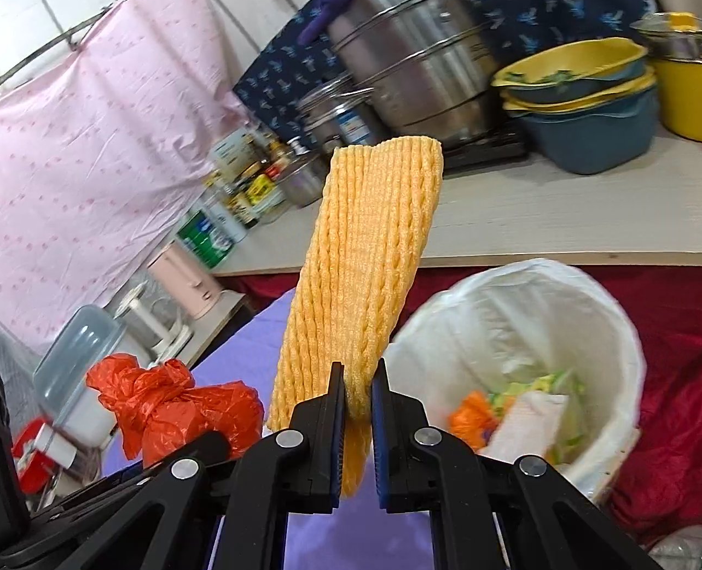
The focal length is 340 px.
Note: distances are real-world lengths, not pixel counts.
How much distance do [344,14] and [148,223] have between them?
97.8 cm

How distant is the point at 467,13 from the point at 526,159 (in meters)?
0.257

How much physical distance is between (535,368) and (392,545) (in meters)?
0.275

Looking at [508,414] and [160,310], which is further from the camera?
[160,310]

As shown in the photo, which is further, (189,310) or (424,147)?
(189,310)

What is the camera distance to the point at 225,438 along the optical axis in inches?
6.41

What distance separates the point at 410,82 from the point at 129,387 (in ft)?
1.746

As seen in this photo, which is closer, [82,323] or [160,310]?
[82,323]

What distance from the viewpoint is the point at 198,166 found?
1.192 m

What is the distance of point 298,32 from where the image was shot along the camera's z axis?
0.830 m

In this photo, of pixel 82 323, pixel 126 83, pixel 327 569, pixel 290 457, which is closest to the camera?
pixel 290 457

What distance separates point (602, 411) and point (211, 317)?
96.5cm

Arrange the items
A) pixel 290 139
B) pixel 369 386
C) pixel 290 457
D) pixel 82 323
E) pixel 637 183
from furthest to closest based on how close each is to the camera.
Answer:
pixel 290 139 → pixel 82 323 → pixel 637 183 → pixel 369 386 → pixel 290 457

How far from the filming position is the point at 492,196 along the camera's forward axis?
1.442 ft

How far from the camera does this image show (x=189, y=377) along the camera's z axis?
0.725ft

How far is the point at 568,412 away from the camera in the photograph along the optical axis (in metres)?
0.299

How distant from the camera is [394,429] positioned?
0.262 ft

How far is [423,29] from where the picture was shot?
15.35 inches

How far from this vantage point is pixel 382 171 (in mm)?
132

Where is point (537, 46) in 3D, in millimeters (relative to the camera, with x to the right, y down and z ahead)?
(441, -574, 570)

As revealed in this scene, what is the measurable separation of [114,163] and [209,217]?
424mm

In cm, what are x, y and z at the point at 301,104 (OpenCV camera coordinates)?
(-12.6, -45.7, 76.6)

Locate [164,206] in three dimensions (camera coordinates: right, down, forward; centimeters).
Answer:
(-68.4, -29.0, 109.2)
